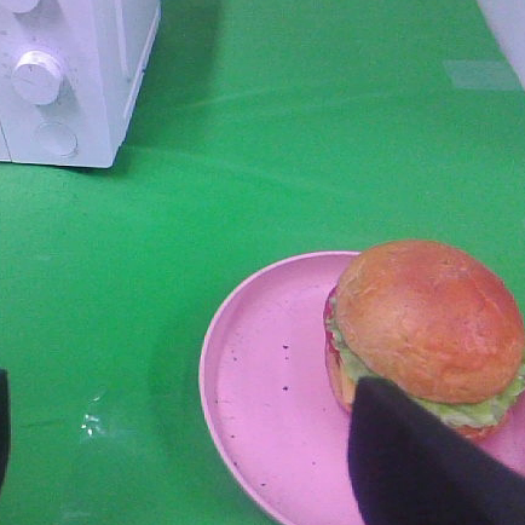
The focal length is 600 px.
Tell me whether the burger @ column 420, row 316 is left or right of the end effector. right
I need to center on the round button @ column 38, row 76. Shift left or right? left
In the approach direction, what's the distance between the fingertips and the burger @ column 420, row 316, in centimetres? ~17.1 centimetres
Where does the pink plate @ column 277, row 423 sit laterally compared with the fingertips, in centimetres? right 6.1 centimetres
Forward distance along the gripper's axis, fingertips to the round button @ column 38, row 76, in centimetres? ~36.8 centimetres
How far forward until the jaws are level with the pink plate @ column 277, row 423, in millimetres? ~211 millimetres
